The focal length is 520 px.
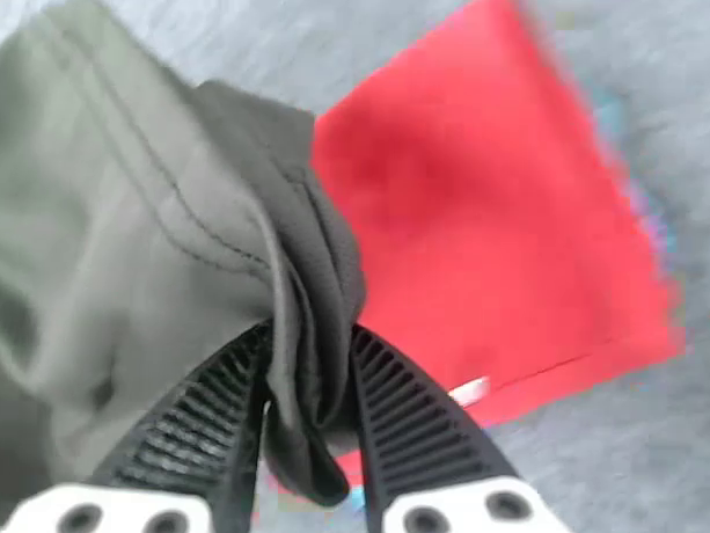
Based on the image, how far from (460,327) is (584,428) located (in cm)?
7.2

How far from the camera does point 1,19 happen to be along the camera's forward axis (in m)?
0.32

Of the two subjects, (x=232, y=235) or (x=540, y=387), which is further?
(x=540, y=387)

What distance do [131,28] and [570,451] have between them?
32.5 cm

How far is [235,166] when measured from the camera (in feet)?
0.38

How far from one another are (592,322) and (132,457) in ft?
0.65

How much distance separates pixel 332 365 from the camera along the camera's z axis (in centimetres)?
11.9

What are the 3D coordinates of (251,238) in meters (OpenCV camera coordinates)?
(-0.024, -0.007, 0.121)

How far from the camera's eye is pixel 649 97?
0.25 metres

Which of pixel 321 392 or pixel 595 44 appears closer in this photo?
pixel 321 392

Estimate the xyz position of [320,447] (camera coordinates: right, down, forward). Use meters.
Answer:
(-0.008, 0.040, 0.117)

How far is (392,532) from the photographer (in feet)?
0.24

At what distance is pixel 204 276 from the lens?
13.4cm

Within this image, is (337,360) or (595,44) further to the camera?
(595,44)

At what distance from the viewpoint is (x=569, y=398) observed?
0.805 ft

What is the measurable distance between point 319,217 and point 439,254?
0.435 feet

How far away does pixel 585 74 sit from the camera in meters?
0.26
